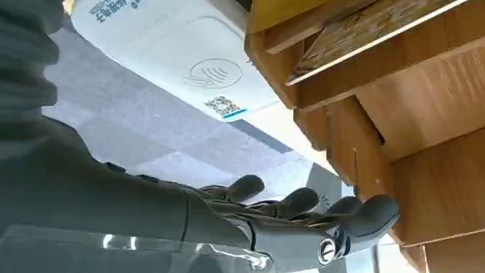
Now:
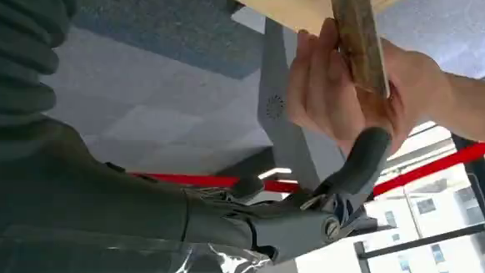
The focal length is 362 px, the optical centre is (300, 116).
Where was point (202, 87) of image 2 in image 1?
[243, 150]
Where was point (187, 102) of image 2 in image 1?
[224, 159]
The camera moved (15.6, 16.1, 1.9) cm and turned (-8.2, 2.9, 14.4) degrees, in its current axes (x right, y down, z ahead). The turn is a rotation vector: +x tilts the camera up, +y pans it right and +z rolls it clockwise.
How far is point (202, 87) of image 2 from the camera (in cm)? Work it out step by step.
In image 1: (243, 150)
Lens distortion: small
Without the rotation = (243, 150) rotated by (8.2, -2.9, -14.4) degrees = (228, 114)
Parallax in y = 114 - 87 = 27 px
Pixels from centre = 114 - 116 = -2 px
Depth = (focal length · move down - pixels from centre · move ahead) / parallax = (362 · 16.1 - (-2) · 1.9) / 27 = (5828.2 - (-3.8)) / 27 = 5832 / 27 = 216.0 cm
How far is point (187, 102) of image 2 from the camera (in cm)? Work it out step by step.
In image 1: (224, 159)
Lens distortion: small
Without the rotation = (224, 159) rotated by (8.2, -2.9, -14.4) degrees = (212, 128)
Parallax in y = 128 - 102 = 26 px
Pixels from centre = 128 - 116 = 12 px
Depth = (focal length · move down - pixels from centre · move ahead) / parallax = (362 · 16.1 - 12 · 1.9) / 26 = (5828.2 - 22.8) / 26 = 5805.4 / 26 = 223.3 cm
